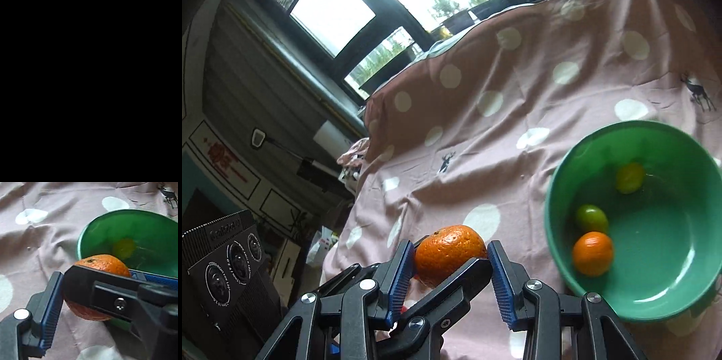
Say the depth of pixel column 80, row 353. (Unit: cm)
21 cm
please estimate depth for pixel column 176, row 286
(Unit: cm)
11 cm
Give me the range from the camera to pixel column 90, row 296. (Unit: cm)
8 cm
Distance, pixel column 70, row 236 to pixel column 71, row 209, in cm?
11 cm
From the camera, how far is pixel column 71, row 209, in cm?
40 cm
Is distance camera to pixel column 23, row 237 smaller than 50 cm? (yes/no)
Yes
